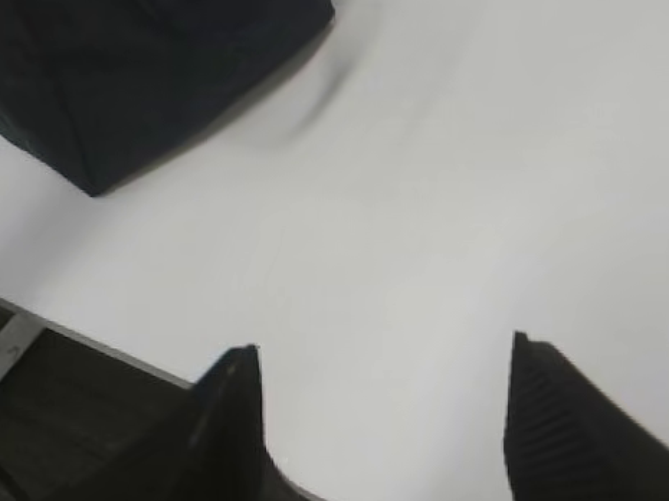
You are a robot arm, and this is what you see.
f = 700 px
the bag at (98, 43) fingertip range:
34.7 cm.
